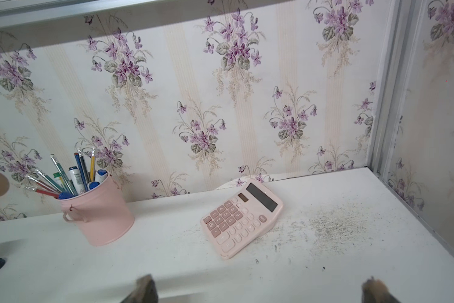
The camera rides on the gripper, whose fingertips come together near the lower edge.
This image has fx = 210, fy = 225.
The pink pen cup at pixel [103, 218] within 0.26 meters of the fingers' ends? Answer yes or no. no
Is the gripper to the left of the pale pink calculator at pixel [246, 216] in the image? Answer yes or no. no
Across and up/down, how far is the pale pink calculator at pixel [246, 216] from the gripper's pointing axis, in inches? left by 0.8 inches, then down by 6.4 inches
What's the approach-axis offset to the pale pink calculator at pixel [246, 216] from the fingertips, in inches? 10.5 inches
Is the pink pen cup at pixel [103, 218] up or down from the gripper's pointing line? down
